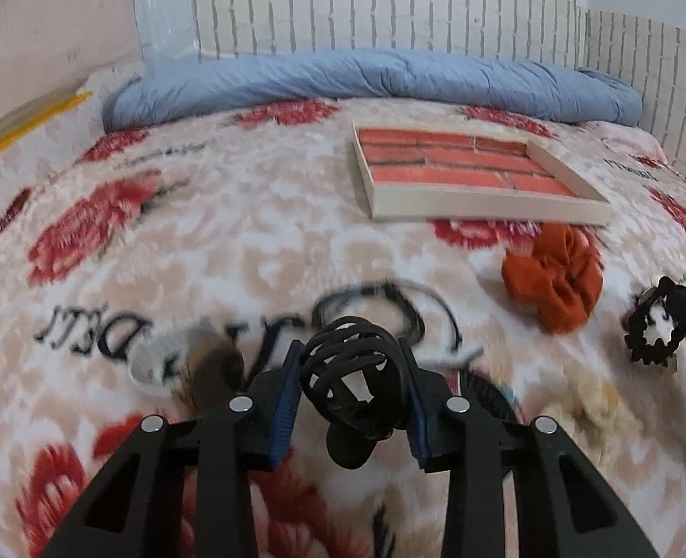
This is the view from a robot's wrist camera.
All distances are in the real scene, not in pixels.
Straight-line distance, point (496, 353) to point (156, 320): 9.6 in.
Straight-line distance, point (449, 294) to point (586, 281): 4.4 in.
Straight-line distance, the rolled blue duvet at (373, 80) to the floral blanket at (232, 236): 27.8 in.
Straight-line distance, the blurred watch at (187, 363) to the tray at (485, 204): 11.2 in.
